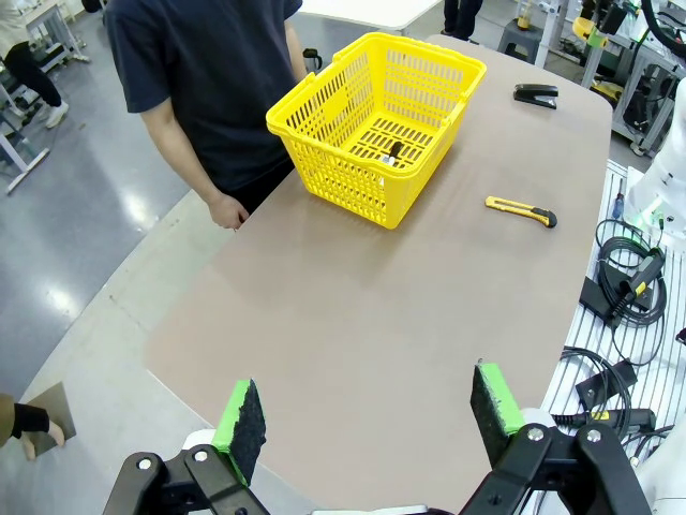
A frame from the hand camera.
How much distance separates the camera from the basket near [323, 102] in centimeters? 66.3 centimetres
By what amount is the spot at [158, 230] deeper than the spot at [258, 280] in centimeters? 118.9 centimetres
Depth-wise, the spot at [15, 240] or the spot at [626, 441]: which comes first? the spot at [626, 441]
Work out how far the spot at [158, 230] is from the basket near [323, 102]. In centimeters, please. 148.1 centimetres
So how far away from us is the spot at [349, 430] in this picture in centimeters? 51.0 centimetres
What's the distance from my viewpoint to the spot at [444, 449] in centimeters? 48.6 centimetres
